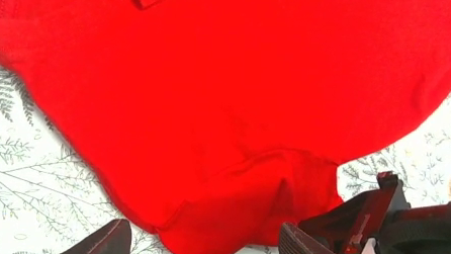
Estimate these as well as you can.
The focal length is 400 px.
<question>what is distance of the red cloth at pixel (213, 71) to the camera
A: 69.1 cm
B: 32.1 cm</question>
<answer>B</answer>
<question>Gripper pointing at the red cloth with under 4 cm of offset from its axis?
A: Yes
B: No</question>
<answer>B</answer>
